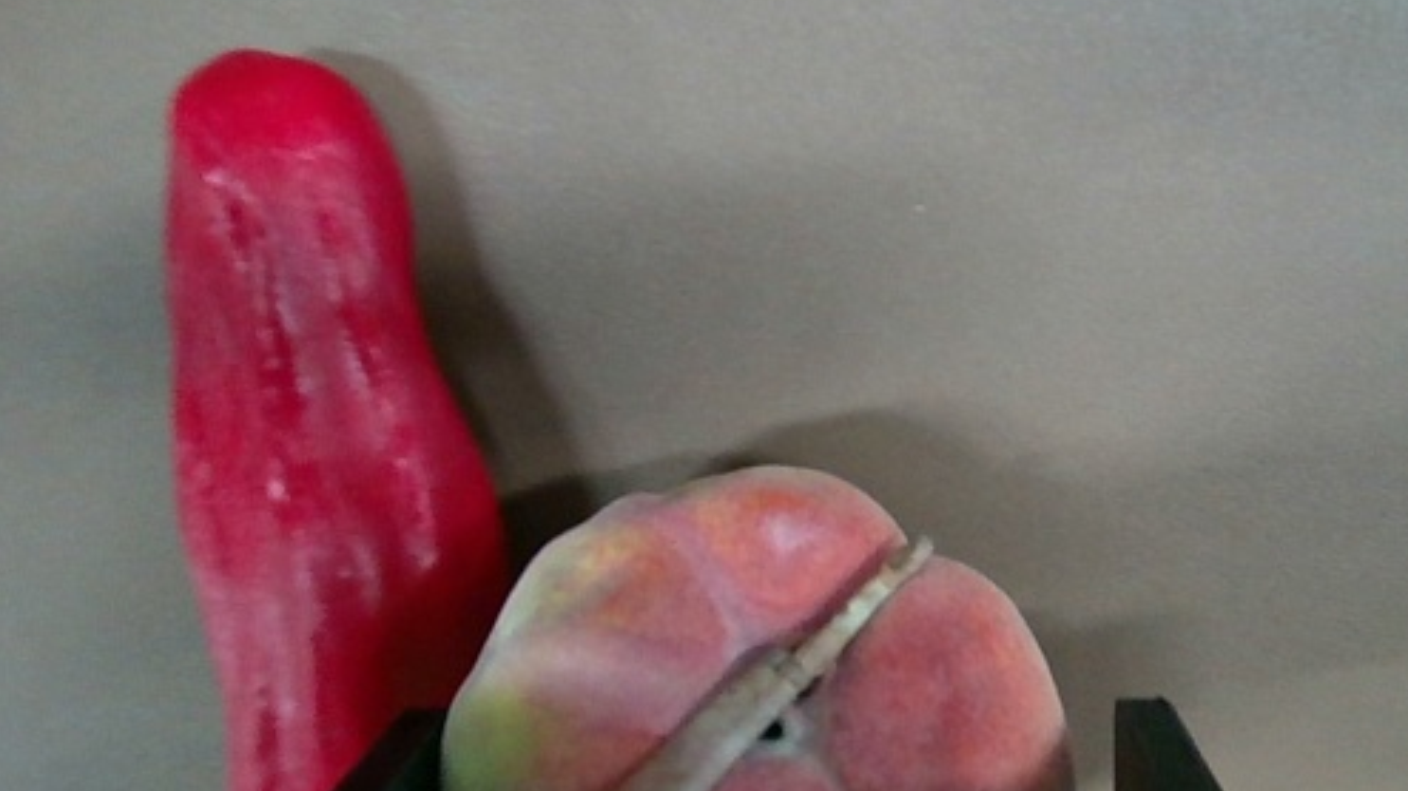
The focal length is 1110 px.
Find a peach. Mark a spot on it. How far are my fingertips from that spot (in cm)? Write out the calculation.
Where the fingertips would meet: pixel (793, 724), depth ≈ 16.4 cm
Peach: pixel (755, 746), depth ≈ 12.3 cm
Forward = object depth - fingertip depth = 12.3 - 16.4 = -4.1 cm
Right of the fingertips ≈ -0.2 cm
Down from the fingertips ≈ -1.2 cm
Distance = sqrt(forward^2 + right^2 + down^2) = sqrt((-4.1)^2 + (-0.2)^2 + (-1.2)^2) = 4.3 cm
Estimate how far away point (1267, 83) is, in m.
0.163
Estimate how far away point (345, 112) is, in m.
0.153
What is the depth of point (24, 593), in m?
0.192
